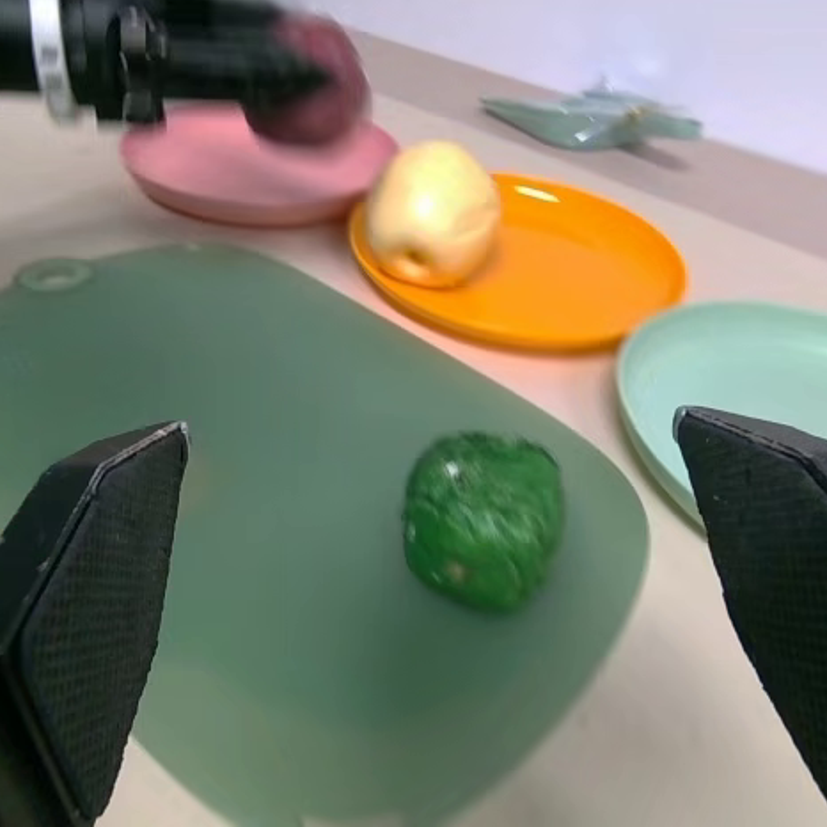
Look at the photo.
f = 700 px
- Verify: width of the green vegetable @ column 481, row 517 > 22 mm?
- yes
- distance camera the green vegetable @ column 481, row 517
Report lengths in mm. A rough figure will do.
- Roughly 209 mm.
